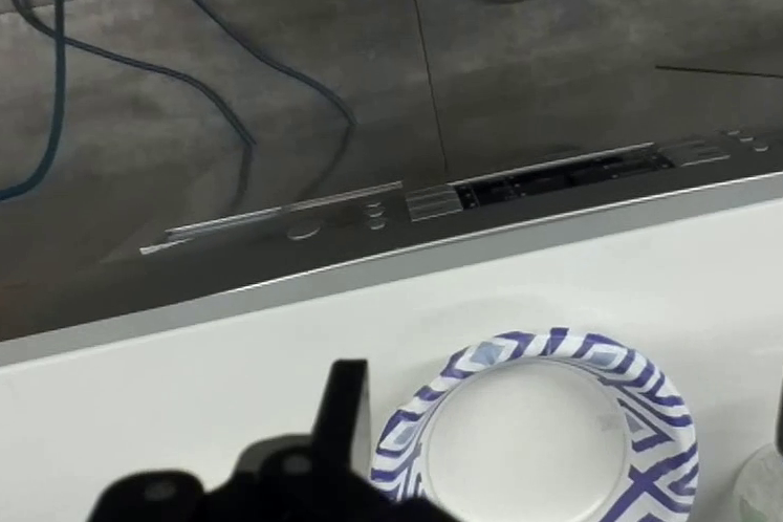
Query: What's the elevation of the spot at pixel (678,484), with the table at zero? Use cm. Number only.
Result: 3.3
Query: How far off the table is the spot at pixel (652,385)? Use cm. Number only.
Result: 3.8
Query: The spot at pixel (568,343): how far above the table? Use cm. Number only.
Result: 3.8
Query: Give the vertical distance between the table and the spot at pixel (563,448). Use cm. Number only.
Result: 0.0
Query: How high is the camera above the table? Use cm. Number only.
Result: 33.4
